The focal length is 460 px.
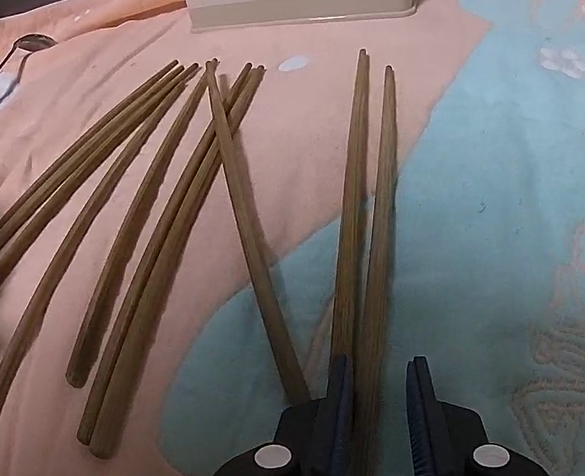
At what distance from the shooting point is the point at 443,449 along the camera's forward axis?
0.248 ft

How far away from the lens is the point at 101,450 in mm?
132

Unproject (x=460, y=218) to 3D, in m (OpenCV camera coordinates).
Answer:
(0.063, -0.008, 0.167)

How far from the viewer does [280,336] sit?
0.486 feet

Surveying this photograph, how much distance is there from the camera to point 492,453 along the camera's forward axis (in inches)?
2.74

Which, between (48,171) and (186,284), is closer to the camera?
(186,284)

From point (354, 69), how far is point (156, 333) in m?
0.190

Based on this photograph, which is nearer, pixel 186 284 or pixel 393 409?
pixel 393 409

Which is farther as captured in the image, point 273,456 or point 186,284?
point 186,284

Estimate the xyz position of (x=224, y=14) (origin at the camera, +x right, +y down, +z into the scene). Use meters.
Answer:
(-0.062, -0.183, 0.348)

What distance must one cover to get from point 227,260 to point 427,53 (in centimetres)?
18.4

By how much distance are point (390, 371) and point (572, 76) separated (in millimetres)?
209

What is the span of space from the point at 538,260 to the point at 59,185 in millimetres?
255

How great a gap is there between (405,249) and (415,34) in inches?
7.58

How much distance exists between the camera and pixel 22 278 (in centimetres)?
20.2

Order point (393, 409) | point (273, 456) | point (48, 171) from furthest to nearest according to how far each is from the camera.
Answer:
point (48, 171)
point (393, 409)
point (273, 456)

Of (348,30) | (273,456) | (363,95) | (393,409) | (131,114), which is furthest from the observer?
(348,30)

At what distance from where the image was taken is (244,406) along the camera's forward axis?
13.6cm

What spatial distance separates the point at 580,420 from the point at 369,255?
0.302 feet

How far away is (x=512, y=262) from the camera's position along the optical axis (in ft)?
0.485

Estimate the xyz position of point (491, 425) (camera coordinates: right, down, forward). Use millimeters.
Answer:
(55, 53, 113)

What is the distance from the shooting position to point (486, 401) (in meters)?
0.119

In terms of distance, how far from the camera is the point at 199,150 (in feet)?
0.743
